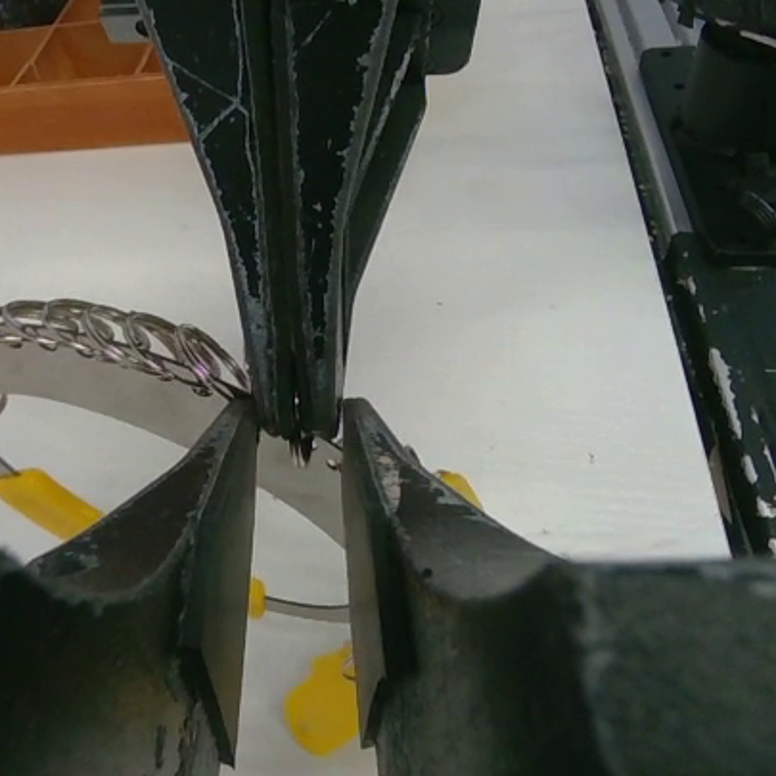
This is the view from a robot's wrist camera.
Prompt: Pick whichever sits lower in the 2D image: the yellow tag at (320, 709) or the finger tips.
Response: the yellow tag at (320, 709)

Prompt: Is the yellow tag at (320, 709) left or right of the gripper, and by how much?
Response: 0.6 centimetres right

